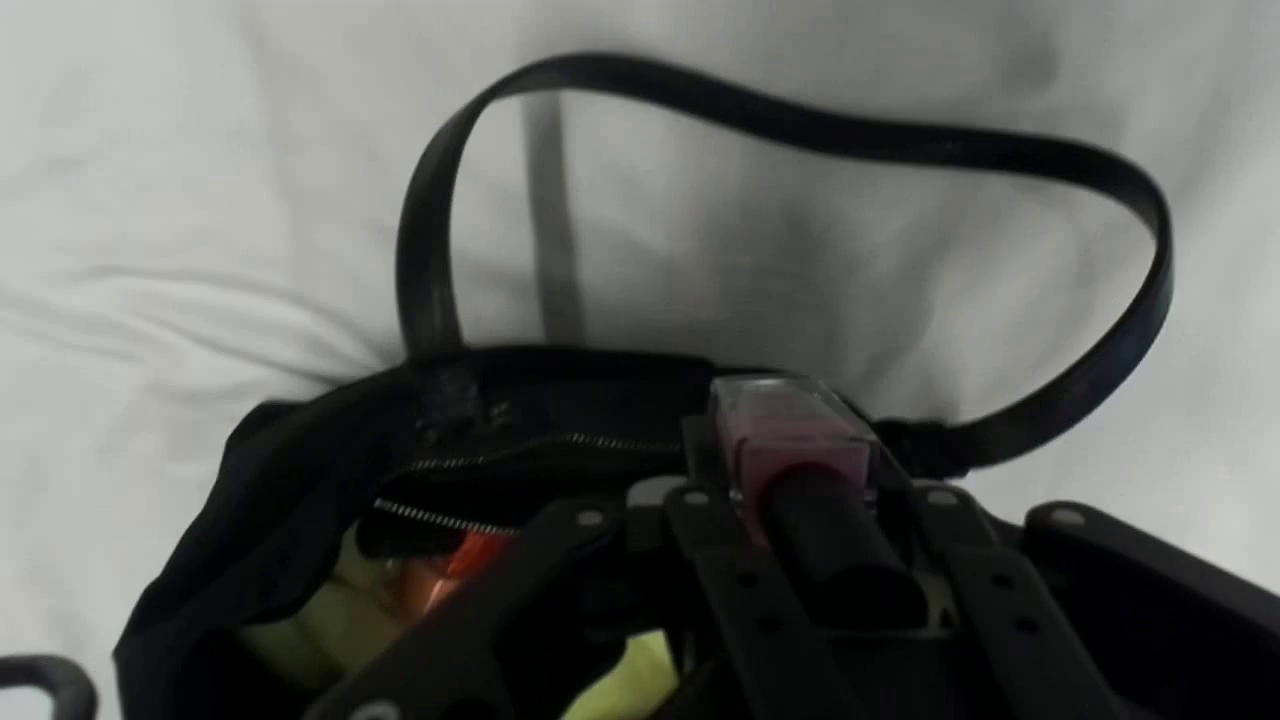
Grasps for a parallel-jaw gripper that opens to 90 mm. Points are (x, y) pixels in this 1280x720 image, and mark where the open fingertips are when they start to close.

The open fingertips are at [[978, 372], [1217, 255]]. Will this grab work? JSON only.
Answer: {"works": false, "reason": "finger_hits_object"}

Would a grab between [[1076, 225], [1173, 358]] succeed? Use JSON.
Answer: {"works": true}

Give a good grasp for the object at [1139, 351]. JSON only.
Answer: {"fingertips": [[1031, 245], [1140, 395]]}

